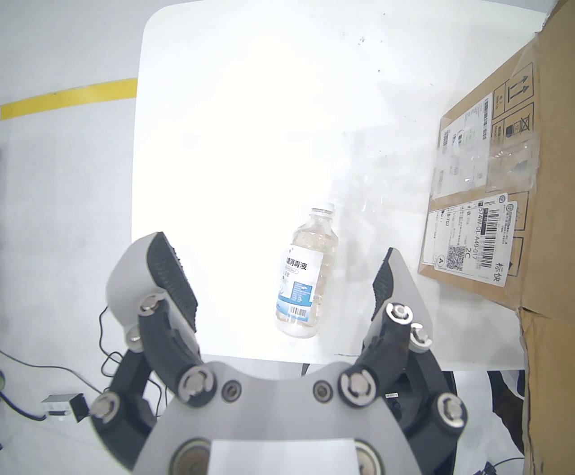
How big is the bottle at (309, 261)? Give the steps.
Real span ≈ 17.9 cm
Opposite edges: (292, 336), (323, 202)
Span in pixels = √((323 - 292)² + (336 - 202)²) = 138 px
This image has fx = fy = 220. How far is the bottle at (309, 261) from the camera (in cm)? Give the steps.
Distance from the camera = focal length · real span / span in pixels = 220 · 17.9 / 138 = 28.5 cm
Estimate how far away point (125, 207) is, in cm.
100.2
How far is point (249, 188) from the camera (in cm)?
34.3
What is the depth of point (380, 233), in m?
0.324
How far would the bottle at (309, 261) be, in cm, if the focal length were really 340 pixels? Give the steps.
Distance from the camera = focal length · real span / span in pixels = 340 · 17.9 / 138 = 44.1 cm
